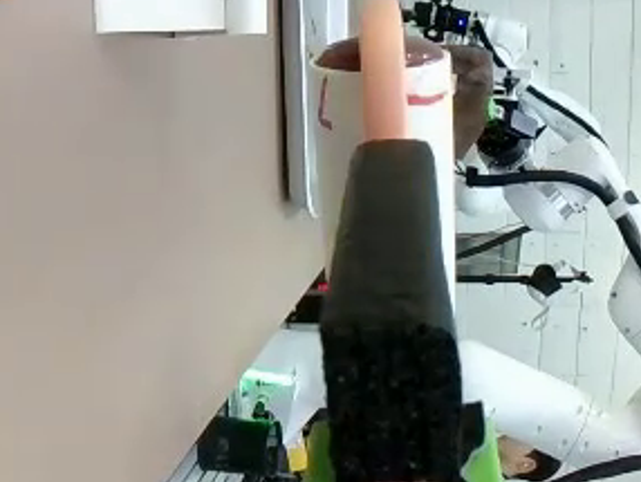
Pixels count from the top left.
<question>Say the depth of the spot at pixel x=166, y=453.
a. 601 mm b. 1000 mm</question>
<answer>a</answer>
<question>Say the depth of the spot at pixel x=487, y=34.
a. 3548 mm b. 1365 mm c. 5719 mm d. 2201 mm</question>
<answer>d</answer>
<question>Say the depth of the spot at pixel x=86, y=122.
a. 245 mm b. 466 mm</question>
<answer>b</answer>
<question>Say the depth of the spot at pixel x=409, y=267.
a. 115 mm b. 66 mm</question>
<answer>a</answer>
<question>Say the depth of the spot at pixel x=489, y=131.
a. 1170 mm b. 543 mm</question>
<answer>a</answer>
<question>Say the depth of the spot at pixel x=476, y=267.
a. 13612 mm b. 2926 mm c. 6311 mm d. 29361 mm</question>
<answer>b</answer>
